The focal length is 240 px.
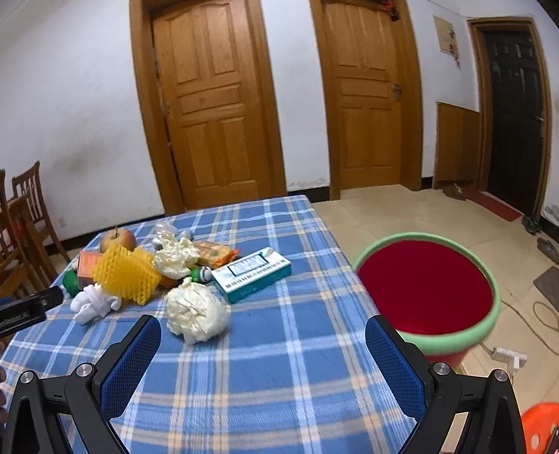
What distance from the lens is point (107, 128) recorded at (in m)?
1.410

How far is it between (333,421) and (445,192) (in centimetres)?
250.4

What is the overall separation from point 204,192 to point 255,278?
1.916 metres

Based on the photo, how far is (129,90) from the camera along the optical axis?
52.28 inches

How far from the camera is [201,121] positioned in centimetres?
179.5

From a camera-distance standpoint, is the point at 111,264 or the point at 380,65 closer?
the point at 111,264

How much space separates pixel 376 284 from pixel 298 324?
0.776 feet

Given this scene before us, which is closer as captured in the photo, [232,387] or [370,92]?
[232,387]

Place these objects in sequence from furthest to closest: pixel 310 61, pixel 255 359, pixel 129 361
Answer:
pixel 310 61 → pixel 255 359 → pixel 129 361

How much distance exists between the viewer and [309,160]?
71.92 inches

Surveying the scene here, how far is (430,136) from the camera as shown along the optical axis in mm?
1879

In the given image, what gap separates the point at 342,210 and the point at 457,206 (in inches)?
42.97

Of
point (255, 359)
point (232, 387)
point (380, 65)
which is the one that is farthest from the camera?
point (380, 65)

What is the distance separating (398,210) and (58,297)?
1950 mm

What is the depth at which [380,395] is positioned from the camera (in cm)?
14.7

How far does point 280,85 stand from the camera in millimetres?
1540

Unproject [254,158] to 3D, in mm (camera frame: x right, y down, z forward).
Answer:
(-200, -568, 1955)

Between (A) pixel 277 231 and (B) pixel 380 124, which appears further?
(B) pixel 380 124

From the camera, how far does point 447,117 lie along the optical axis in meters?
1.774

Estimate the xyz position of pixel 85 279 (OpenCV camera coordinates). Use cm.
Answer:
(-27.5, 6.8, 25.9)

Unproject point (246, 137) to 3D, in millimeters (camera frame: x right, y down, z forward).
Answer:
(-256, -725, 1875)

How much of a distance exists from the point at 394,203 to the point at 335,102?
926 millimetres

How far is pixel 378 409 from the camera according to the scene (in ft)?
0.447
